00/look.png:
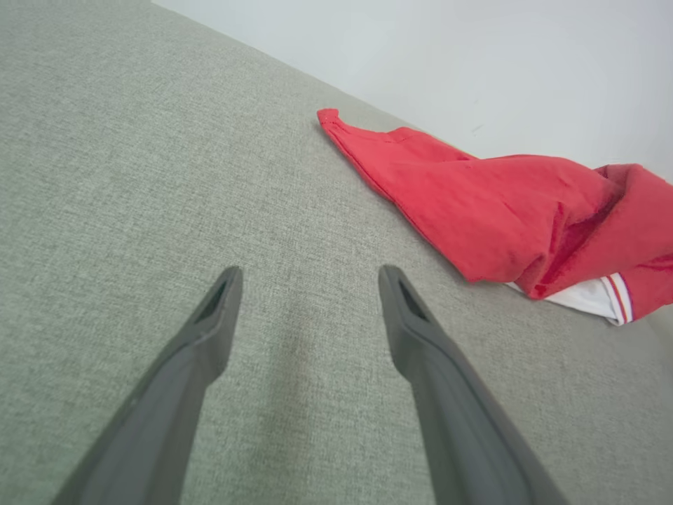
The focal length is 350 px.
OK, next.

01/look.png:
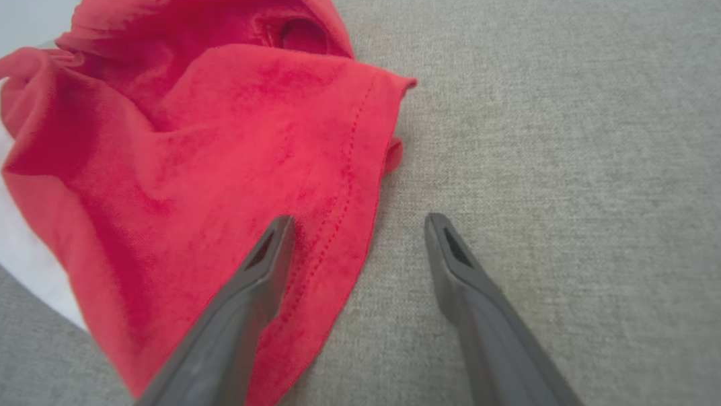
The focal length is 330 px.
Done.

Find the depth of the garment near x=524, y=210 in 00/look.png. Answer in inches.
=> about 8.6 inches
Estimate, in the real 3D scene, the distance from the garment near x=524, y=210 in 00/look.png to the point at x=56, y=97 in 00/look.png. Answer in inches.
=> about 10.5 inches
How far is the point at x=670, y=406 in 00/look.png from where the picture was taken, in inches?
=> about 9.5 inches
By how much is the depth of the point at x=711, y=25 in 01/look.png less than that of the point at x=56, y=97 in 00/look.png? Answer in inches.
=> 1.6 inches
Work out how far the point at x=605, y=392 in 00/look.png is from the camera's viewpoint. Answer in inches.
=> about 8.5 inches
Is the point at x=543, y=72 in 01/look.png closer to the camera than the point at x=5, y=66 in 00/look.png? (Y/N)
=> Y
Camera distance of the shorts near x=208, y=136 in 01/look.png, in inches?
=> about 5.0 inches
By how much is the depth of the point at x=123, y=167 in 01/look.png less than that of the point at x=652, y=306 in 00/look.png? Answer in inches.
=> 5.2 inches
